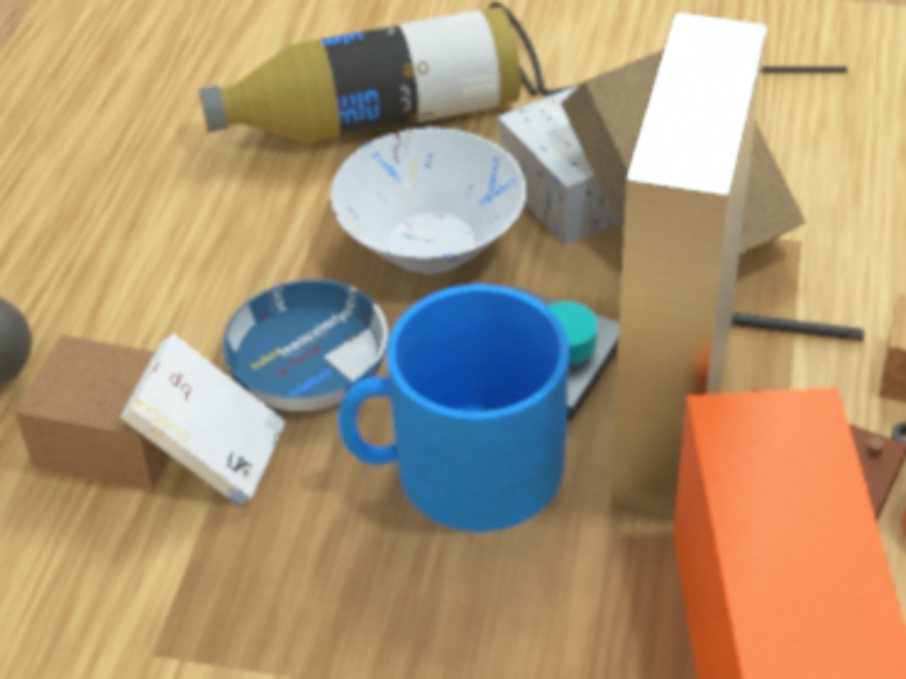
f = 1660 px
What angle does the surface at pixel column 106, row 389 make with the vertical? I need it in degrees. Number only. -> 90
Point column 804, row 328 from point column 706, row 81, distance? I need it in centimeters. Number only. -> 25.1
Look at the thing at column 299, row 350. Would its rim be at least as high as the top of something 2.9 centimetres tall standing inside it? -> No
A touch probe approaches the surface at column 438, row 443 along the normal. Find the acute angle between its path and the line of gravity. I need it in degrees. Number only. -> 90
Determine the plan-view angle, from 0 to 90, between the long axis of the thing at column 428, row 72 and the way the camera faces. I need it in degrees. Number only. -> 77
